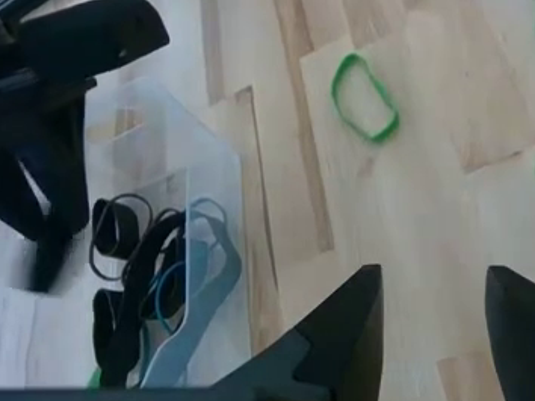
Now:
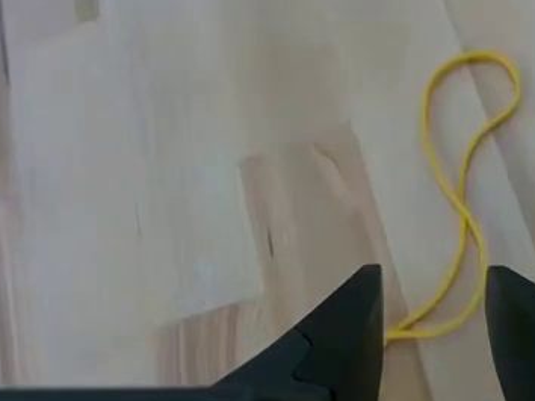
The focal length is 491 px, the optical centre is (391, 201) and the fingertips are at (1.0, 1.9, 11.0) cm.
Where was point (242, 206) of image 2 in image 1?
[442, 396]
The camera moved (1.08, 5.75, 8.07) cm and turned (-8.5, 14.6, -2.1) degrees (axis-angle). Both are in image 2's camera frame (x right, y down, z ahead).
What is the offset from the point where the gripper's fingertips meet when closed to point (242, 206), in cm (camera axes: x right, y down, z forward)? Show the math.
Match in image 1: (442, 396)
Lens distortion: small
Corrected for the turn = (442, 396) rotated by (8.5, -14.6, 2.1) degrees = (311, 316)
Shift in y = 316 - 206 = 110 px
Pixels from centre = 316 - 201 = 115 px
Depth = (focal length * move down - pixels from centre * move ahead) / shift = (491 * 5.75 - 115 * 8.07) / 110 = (2823.25 - 928.05) / 110 = 1895.2 / 110 = 17.2 cm
Right of the camera = (x - centre x) * depth / focal length = (242 - 391) * 17.2 / 491 = -5.2 cm
Down from the camera = (y - centre y) * depth / focal length = (206 - 201) * 17.2 / 491 = 0.2 cm
From the fingertips = (right, down, depth) - fingertips = (-5.2, 0.2, 17.2) - (1.0, 1.9, 11.0) = (-6.2, -1.7, 6.2) cm
Between the fingers? no
